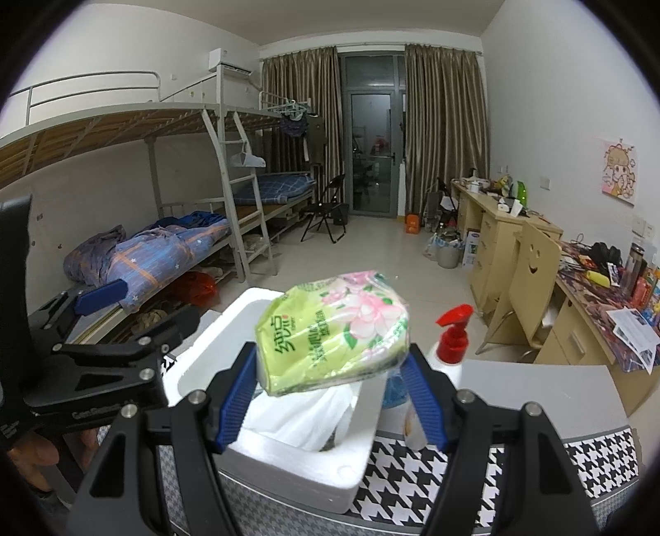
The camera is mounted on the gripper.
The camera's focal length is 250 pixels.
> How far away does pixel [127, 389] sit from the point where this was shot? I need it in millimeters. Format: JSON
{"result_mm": 75}
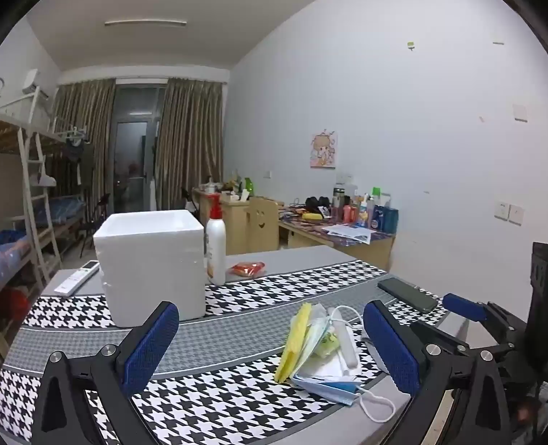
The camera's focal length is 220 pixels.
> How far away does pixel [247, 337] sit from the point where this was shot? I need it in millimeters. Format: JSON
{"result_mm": 309}
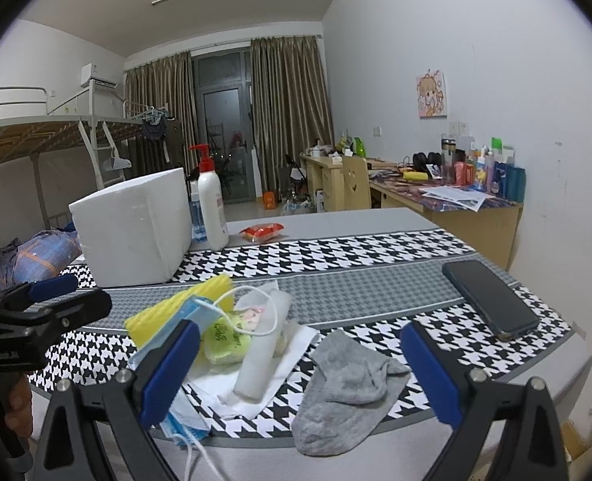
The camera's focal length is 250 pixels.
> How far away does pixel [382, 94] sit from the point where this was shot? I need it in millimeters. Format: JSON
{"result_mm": 1839}
